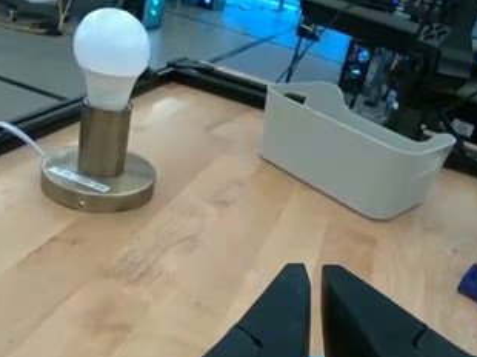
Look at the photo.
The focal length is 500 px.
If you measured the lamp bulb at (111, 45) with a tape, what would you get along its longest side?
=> 78 millimetres
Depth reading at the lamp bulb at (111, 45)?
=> 378 millimetres
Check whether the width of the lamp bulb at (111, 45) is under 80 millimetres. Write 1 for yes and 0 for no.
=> 1
